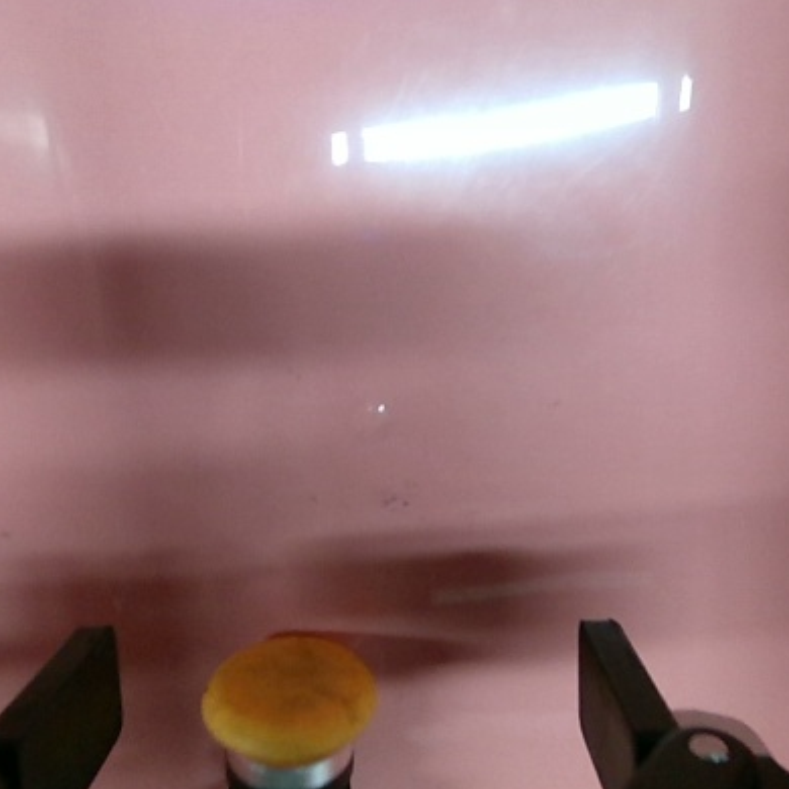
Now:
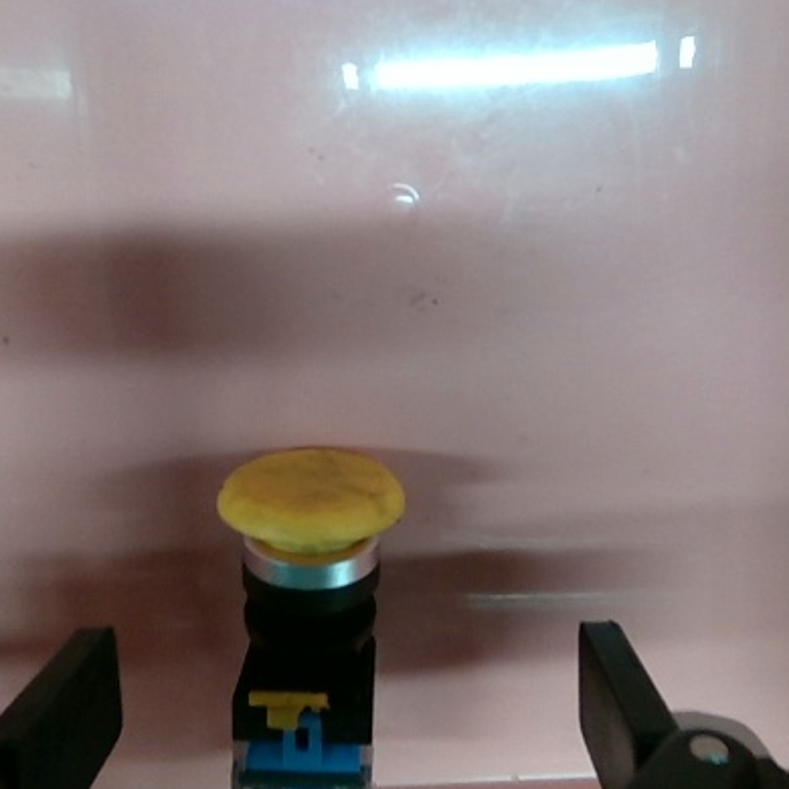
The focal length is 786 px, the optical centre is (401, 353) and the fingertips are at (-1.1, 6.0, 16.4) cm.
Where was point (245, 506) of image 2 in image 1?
[228, 717]
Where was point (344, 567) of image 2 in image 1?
[321, 768]
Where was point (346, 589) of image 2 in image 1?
out of view
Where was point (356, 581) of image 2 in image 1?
[332, 780]
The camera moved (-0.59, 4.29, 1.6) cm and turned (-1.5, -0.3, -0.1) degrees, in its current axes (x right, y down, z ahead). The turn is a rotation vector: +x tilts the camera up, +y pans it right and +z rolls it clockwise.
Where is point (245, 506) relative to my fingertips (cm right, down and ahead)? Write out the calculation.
Same point in image 1: (228, 717)
Lens distortion: small
Without the rotation = (228, 717) rotated by (1.5, 0.3, 0.1) degrees = (234, 692)
Disparity in y = 692 - 506 = 186 px
Pixels from centre = 692 - 353 = 339 px
Depth = (focal length * move down - pixels from centre * move ahead) / disparity = (786 * 4.29 - 339 * 1.6) / 186 = (3371.94 - 542.4) / 186 = 2829.54 / 186 = 15.2 cm
Right of the camera = (x - centre x) * depth / focal length = (245 - 401) * 15.2 / 786 = -3.0 cm
Down from the camera = (y - centre y) * depth / focal length = (506 - 353) * 15.2 / 786 = 3.0 cm
Offset = (right, down, depth) - fingertips = (-3.0, 3.0, 15.2) - (-1.1, 6.0, 16.4) = (-1.9, -3.0, -1.2) cm
Between the fingers? no
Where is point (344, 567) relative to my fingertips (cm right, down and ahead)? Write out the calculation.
Same point in image 1: (321, 768)
Lens distortion: small
Without the rotation = (321, 768) rotated by (1.5, 0.3, 0.1) degrees = (325, 742)
Disparity in y = 742 - 567 = 175 px
Pixels from centre = 742 - 353 = 389 px
Depth = (focal length * move down - pixels from centre * move ahead) / disparity = (786 * 4.29 - 389 * 1.6) / 175 = (3371.94 - 622.4) / 175 = 2749.54 / 175 = 15.7 cm
Right of the camera = (x - centre x) * depth / focal length = (344 - 401) * 15.7 / 786 = -1.1 cm
Down from the camera = (y - centre y) * depth / focal length = (567 - 353) * 15.7 / 786 = 4.3 cm
Offset = (right, down, depth) - fingertips = (-1.1, 4.3, 15.7) - (-1.1, 6.0, 16.4) = (0.0, -1.7, -0.7) cm
Between the fingers? maybe
